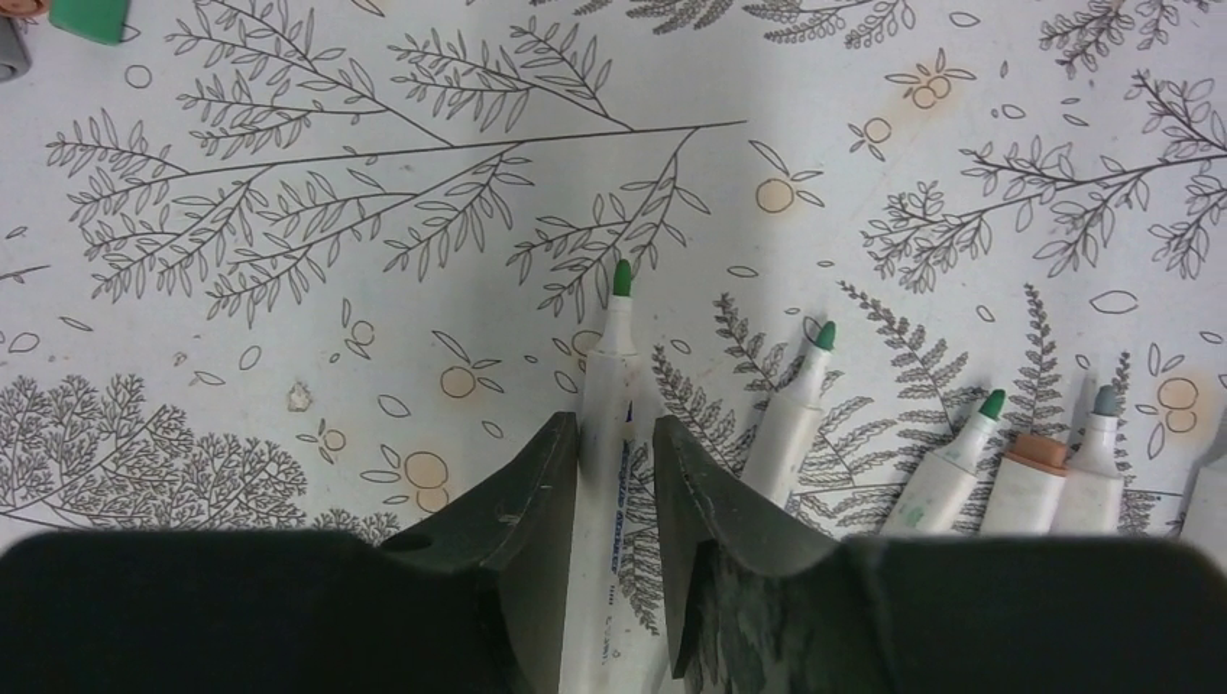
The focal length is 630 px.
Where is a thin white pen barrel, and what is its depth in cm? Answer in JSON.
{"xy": [790, 425], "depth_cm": 14.3}
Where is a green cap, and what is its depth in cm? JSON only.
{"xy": [994, 404], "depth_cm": 14.2}
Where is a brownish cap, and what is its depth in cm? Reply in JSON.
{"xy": [1036, 451], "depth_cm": 14.2}
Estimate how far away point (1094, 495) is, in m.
0.139
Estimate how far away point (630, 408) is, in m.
0.152
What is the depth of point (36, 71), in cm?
15.2
